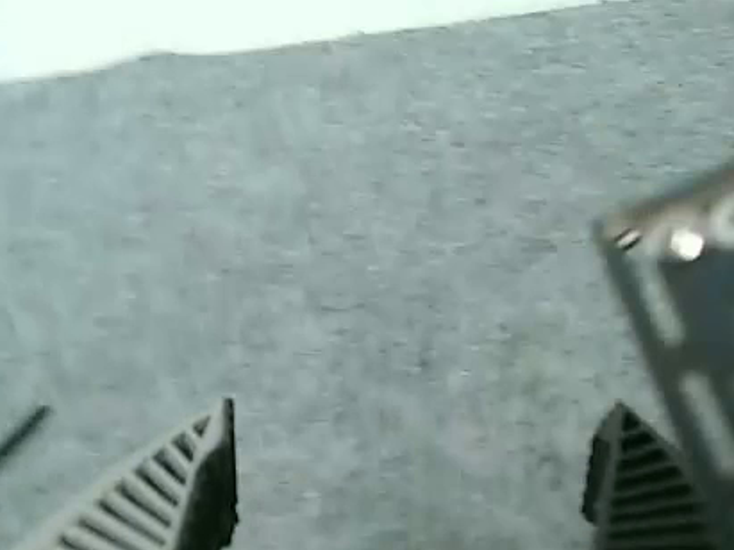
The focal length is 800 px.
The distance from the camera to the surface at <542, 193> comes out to 32.1 cm.
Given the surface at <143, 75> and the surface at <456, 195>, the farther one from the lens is the surface at <143, 75>.
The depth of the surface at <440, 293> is 28.4 cm.
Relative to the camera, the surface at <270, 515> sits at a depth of 22.5 cm.
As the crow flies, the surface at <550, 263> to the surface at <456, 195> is 5.3 cm.
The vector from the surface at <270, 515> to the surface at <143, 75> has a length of 27.8 cm.
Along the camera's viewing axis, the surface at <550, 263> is 29.1 cm out.
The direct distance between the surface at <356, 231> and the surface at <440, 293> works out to 4.8 cm.
